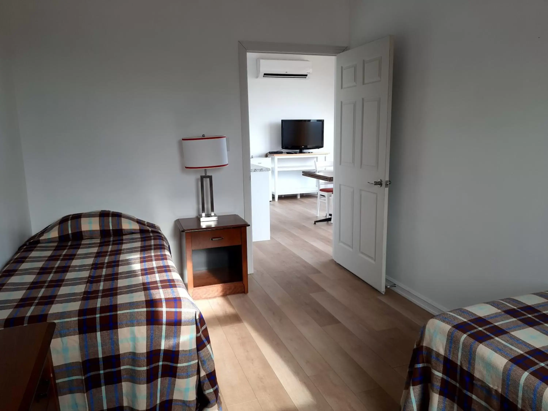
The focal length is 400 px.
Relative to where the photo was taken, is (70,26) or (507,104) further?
(70,26)

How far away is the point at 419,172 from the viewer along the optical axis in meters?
2.87

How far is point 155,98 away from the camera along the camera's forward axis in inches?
125

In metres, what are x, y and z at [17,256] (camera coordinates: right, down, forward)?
(-1.53, 0.31, 2.41)

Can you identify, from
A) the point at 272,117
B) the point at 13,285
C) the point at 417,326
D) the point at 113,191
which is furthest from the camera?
the point at 272,117

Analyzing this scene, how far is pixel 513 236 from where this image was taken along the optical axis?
7.18 feet

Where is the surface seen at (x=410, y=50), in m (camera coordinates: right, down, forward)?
(0.97, -1.10, 2.86)

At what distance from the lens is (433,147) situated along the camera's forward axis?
2719 mm

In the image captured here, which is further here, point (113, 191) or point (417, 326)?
point (113, 191)

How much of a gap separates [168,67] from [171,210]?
114 centimetres

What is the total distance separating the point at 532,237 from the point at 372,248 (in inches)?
49.8

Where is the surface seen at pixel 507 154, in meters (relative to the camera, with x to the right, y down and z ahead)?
(1.26, -0.28, 2.18)

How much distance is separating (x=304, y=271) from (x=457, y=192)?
1.59 meters

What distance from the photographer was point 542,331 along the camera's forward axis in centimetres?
148

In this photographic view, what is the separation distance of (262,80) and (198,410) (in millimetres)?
5991

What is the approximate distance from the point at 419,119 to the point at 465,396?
1.92 meters

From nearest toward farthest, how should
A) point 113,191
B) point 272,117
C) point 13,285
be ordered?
point 13,285 < point 113,191 < point 272,117

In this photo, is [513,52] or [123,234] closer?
[513,52]

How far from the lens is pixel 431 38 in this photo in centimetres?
266

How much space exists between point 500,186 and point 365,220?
117 centimetres

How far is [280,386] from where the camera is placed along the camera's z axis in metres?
2.07

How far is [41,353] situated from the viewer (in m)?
1.01

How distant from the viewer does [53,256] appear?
7.84 ft
